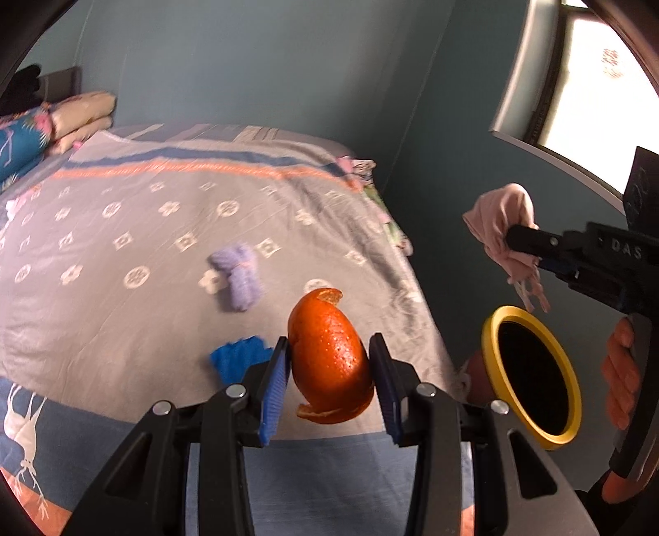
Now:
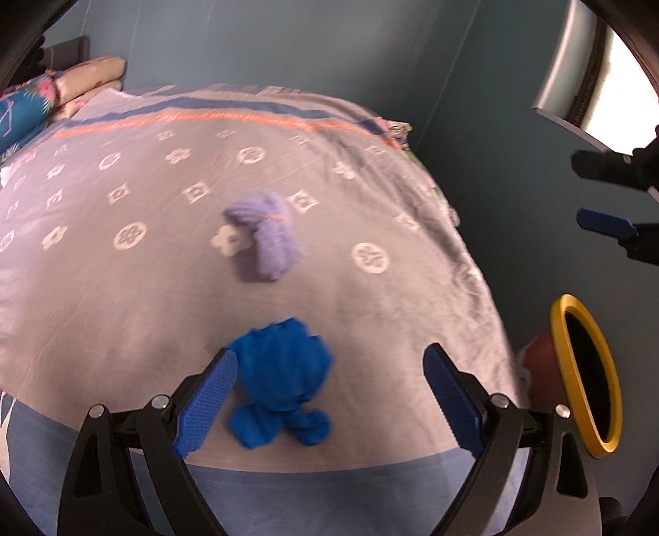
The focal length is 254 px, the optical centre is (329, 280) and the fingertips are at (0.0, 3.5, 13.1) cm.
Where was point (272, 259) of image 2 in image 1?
[241, 296]
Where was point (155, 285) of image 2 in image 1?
[160, 314]
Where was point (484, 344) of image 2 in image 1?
[414, 353]
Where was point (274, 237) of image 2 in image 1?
[243, 280]
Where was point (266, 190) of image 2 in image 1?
[239, 240]
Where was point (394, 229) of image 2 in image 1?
[343, 265]
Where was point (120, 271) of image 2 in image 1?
[132, 304]
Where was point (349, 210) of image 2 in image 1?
[306, 252]
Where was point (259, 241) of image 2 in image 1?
[232, 283]
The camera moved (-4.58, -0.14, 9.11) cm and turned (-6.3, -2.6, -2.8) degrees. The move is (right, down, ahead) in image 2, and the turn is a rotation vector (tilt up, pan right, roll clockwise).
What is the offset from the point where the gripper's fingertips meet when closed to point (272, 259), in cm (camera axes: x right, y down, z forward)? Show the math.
Same point in image 1: (241, 296)
Lens distortion: too large to triangulate
Depth ~ 22.1 cm
Right of the camera ~ -5.1 cm
Down from the camera ~ -1.9 cm
From the fingertips = (right, down, depth) - fingertips = (-5.1, -1.9, 22.1) - (0.0, 3.5, 13.1) = (-5.1, -5.4, 9.0) cm
Between the fingers? no
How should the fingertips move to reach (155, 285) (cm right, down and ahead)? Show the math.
Same point in image 1: (160, 314)
Lens distortion: too large to triangulate
Depth ~ 20.1 cm
Right of the camera ~ -16.7 cm
Down from the camera ~ 0.4 cm
From the fingertips = (right, down, depth) - fingertips = (-16.7, 0.4, 20.1) - (0.0, 3.5, 13.1) = (-16.7, -3.1, 7.0) cm
Between the fingers? no
